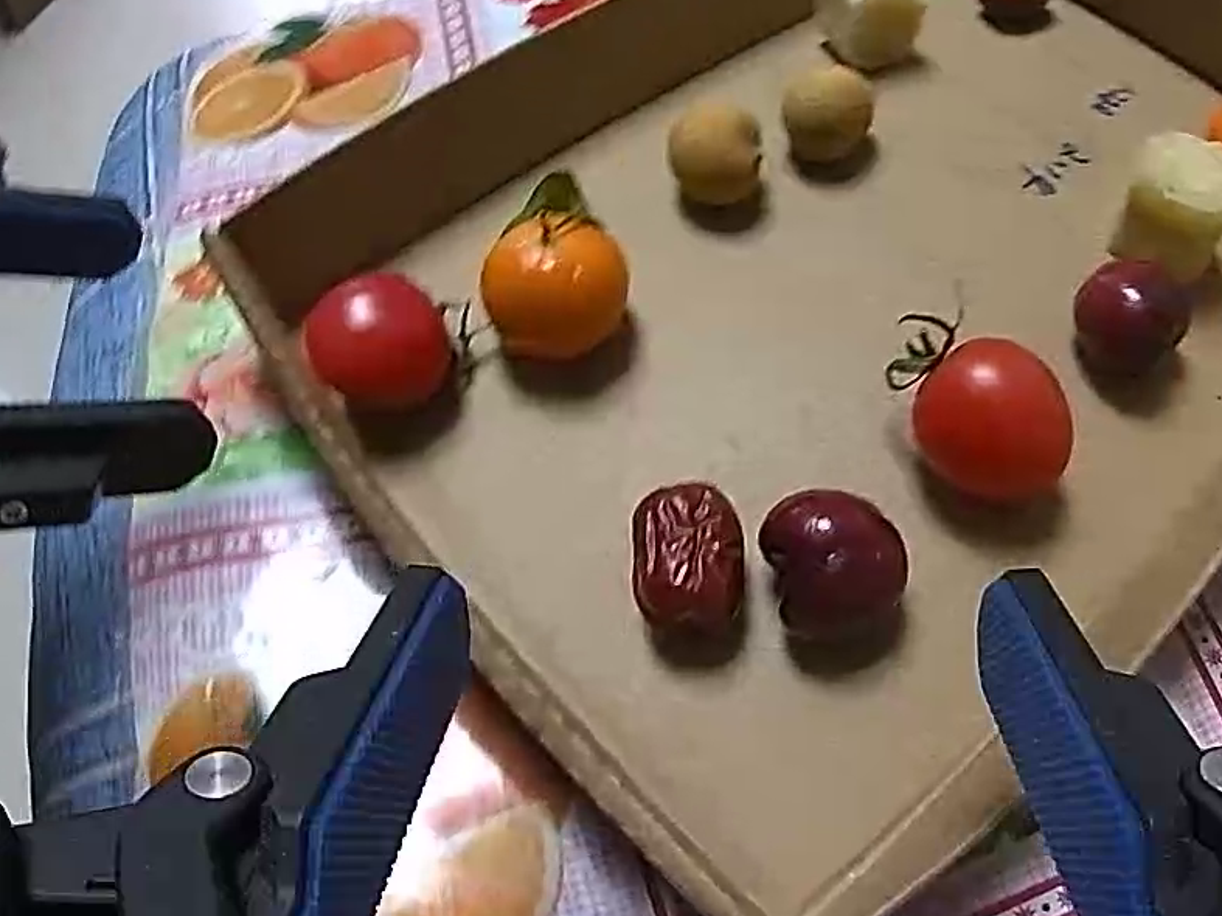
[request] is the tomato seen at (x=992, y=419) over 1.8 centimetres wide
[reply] Yes
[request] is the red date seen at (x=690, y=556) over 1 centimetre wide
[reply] Yes
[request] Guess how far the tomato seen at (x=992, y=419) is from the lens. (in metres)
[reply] It's roughly 0.182 metres from the lens.
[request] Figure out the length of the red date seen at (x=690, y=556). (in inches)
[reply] I'd say 1.2 inches.
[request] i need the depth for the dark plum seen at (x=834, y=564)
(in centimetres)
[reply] Close to 17.0 centimetres.
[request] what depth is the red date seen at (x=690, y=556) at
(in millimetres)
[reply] Maybe 176 millimetres.
